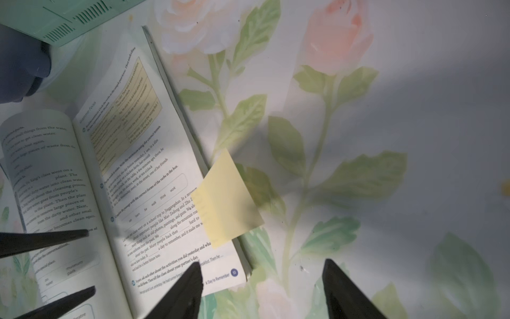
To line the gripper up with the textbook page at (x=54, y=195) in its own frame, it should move 22.2 cm left and 2.9 cm down.
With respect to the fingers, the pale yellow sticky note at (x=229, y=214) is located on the left.
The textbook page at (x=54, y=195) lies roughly 24.4 cm from the fingertips.
